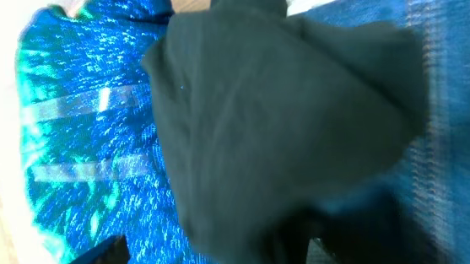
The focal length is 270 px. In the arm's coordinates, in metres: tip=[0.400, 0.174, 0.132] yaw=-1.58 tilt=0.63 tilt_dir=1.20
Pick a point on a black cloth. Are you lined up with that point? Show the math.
Black cloth: at (270, 126)
Where the gripper would land if lowered straight down: (236, 234)
Offset right in the image ≈ 0.008 m
Offset up in the image ≈ 0.042 m
Image right, in the arm's axes = (cos(yaw), sin(yaw)) = (cos(-1.58), sin(-1.58)) = (-0.009, -1.000)
Image up, in the arm's axes = (-sin(yaw), cos(yaw)) = (1.000, -0.009)
Move = offset right · image right + offset up · image up = 0.008 · (-0.009, -1.000) + 0.042 · (1.000, -0.009) = (0.042, -0.008) m
New position = tip + move = (0.400, 0.174) + (0.042, -0.008) = (0.442, 0.166) m
Length of the move = √(0.042² + (-0.008)²) = 0.043 m
Lined up (within 0.02 m)? 0.043 ≥ 0.02, so no
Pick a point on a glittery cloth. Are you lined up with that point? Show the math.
Glittery cloth: at (76, 152)
Where the gripper would land if lowered straight down: (236, 234)
Offset right in the image ≈ -0.129 m
Offset up in the image ≈ 0.015 m
Image right, in the arm's axes = (cos(yaw), sin(yaw)) = (cos(-1.58), sin(-1.58)) = (-0.009, -1.000)
Image up, in the arm's axes = (-sin(yaw), cos(yaw)) = (1.000, -0.009)
Move = offset right · image right + offset up · image up = -0.129 · (-0.009, -1.000) + 0.015 · (1.000, -0.009) = (0.016, 0.129) m
New position = tip + move = (0.400, 0.174) + (0.016, 0.129) = (0.416, 0.303) m
Length of the move = √(0.016² + 0.129²) = 0.130 m
Lined up (within 0.02 m)? 0.130 ≥ 0.02, so no
